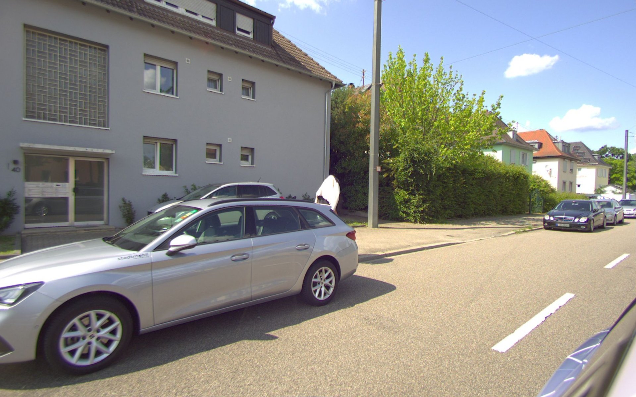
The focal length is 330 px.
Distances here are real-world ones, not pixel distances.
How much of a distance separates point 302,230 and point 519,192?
24.1 meters

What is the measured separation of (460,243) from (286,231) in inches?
321

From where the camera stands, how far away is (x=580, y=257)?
26.8ft

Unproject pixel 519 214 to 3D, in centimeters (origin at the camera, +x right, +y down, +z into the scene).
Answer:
(1440, 135, 2305)

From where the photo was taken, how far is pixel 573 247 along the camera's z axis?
981cm

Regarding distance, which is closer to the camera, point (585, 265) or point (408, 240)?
point (585, 265)

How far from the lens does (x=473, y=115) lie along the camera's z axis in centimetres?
1777

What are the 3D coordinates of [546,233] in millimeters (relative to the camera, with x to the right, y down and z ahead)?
(9576, 1535, 13540)

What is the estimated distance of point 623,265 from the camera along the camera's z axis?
731cm

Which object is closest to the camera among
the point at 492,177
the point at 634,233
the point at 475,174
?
the point at 634,233

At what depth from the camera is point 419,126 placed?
21.1 meters

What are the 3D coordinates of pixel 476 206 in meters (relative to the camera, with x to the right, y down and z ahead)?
(9.89, 0.72, 20.01)

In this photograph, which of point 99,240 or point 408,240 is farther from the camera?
point 408,240

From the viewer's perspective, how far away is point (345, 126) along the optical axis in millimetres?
17243

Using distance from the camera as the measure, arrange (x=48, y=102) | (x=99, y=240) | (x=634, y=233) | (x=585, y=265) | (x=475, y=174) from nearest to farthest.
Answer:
(x=99, y=240)
(x=585, y=265)
(x=48, y=102)
(x=634, y=233)
(x=475, y=174)

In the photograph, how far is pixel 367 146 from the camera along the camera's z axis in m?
16.9

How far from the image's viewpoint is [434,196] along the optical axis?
1637 cm

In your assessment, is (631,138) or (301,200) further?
(631,138)

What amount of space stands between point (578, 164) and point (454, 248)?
56.6 meters

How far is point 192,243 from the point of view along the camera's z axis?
4.86m

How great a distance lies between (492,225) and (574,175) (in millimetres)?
47209

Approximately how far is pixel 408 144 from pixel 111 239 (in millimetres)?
14182

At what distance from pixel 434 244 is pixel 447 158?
941 cm
